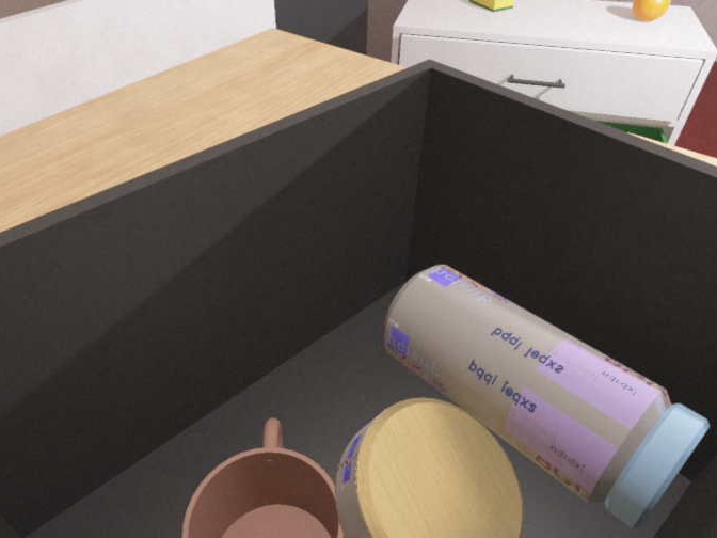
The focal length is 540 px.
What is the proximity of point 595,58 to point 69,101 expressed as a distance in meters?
1.125

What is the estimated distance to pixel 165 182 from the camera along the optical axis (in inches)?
11.38

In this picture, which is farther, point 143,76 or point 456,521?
point 143,76

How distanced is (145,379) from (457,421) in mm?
211

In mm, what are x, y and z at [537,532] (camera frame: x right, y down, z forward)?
(119, 176, 372)

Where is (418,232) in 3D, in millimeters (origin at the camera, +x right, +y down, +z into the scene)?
(54, -34, 497)

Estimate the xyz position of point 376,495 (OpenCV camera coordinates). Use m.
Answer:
(0.007, 0.096, 0.231)

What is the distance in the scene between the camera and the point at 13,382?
28.4cm

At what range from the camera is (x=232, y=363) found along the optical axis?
0.415 metres

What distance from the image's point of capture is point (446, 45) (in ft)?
4.400

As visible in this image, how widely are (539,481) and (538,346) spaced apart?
7.51 inches

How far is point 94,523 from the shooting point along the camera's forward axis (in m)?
0.361

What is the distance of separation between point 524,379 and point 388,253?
0.260m

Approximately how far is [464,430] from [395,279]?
273 millimetres

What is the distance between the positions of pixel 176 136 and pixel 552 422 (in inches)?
26.58

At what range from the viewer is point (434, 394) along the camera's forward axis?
1.475 feet

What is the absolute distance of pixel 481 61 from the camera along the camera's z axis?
4.423 ft

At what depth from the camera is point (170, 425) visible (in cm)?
40.0

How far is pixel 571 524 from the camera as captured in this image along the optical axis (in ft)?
1.236
